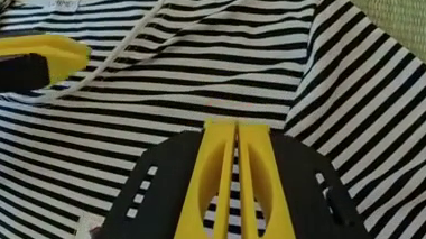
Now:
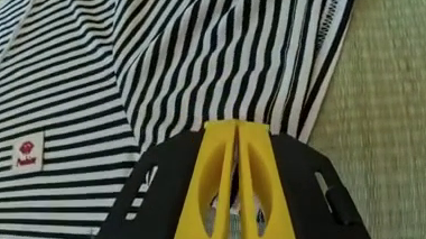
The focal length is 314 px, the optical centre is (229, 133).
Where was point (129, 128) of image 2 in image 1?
out of view
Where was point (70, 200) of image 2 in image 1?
out of view
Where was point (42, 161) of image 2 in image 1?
out of view
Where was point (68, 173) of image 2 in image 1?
out of view
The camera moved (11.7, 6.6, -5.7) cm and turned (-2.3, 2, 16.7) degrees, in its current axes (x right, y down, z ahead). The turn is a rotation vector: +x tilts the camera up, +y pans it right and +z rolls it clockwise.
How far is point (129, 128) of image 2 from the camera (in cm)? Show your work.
Same point in image 1: out of view, so can't triangulate
Depth by eye ≈ 21.9 cm
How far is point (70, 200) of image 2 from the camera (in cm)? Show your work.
Same point in image 1: out of view, so can't triangulate
Depth by eye ≈ 22.6 cm
